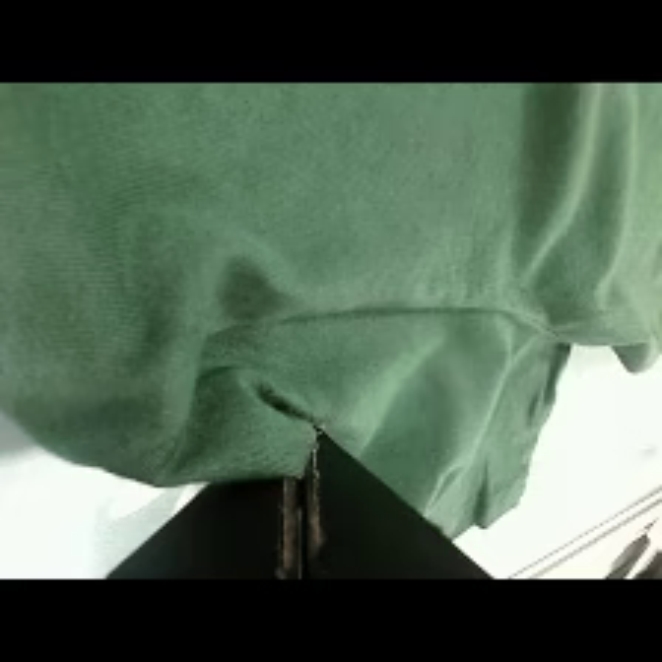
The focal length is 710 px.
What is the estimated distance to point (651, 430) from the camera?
0.43m

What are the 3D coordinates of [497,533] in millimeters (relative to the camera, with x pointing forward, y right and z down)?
(361, 96, 97)

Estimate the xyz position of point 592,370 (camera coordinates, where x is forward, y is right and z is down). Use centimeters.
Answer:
(31.7, 12.7, 1.3)

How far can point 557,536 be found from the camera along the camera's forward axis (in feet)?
1.42

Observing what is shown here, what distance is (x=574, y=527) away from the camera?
0.45m

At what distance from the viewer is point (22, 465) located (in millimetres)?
144

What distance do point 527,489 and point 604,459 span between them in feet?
0.27

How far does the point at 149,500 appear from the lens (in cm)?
17.6

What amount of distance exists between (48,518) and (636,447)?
0.38m

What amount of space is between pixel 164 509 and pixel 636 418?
311mm

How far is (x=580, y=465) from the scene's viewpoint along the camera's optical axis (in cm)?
38.1

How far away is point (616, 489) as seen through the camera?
457 mm

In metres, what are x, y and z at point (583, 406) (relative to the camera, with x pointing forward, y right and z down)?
(0.333, 0.129, 0.030)

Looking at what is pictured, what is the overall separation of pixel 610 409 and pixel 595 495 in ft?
0.32

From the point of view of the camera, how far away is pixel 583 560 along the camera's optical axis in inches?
20.29

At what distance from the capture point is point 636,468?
1.518ft

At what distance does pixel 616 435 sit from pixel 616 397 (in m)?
0.05
